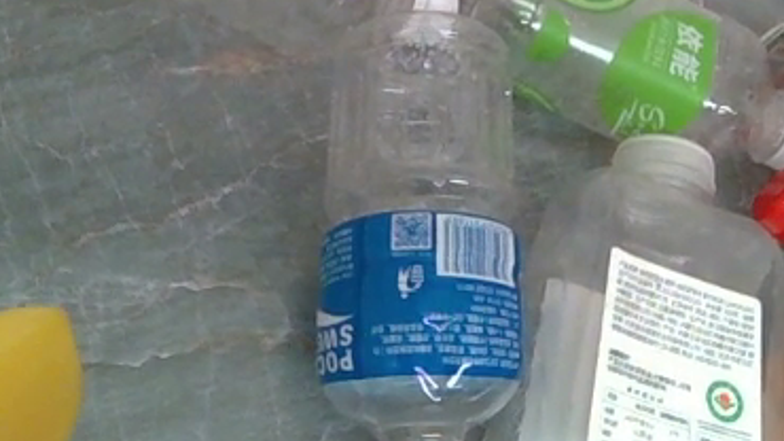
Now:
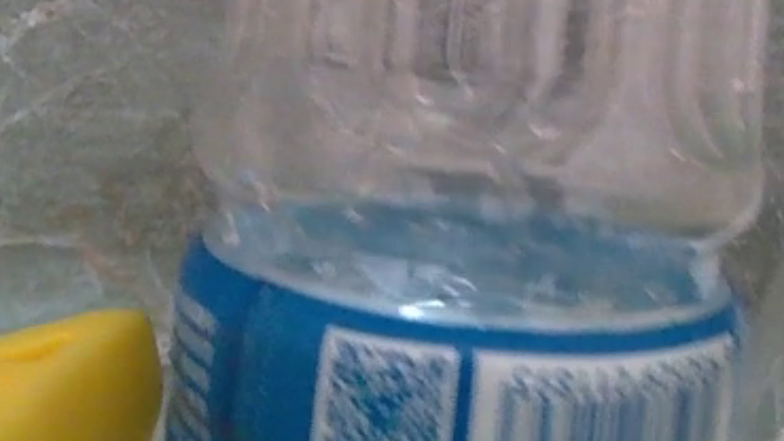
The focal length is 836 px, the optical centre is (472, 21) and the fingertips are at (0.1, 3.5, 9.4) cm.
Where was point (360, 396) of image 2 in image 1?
[404, 227]
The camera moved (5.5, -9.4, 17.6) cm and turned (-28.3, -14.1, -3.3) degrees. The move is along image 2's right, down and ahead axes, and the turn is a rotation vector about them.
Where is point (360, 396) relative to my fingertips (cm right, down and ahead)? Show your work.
In image 1: (404, 227)
Lens distortion: small
Without the rotation = (404, 227) rotated by (28.3, 14.1, 3.3) degrees = (616, -195)
Parallax in y = -195 - 396 = -591 px
Pixels from centre = -195 - 21 = -216 px
Depth = (focal length * move down - pixels from centre * move ahead) / parallax = (836 * (-9.4) - (-216) * 17.6) / (-591) = (-7858.4 - (-3801.6)) / (-591) = -4056.8 / (-591) = 6.9 cm
Right of the camera = (x - centre x) * depth / focal length = (360 - 472) * 6.9 / 836 = -0.9 cm
Down from the camera = (y - centre y) * depth / focal length = (396 - 21) * 6.9 / 836 = 3.1 cm
Offset = (right, down, depth) - fingertips = (-0.9, 3.1, 6.9) - (0.1, 3.5, 9.4) = (-1.0, -0.4, -2.5) cm
Between the fingers? maybe
